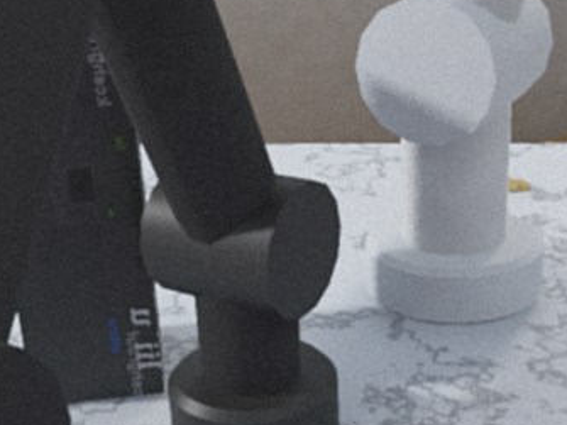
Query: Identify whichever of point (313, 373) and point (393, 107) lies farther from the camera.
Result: point (393, 107)
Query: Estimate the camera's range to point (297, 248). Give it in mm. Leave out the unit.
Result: 457
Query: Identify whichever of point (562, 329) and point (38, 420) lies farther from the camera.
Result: point (562, 329)
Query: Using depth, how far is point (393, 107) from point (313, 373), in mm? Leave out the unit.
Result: 161
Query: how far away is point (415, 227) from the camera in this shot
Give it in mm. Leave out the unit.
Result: 621
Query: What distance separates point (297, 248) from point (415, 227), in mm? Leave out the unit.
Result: 178
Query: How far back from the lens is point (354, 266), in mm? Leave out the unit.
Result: 690
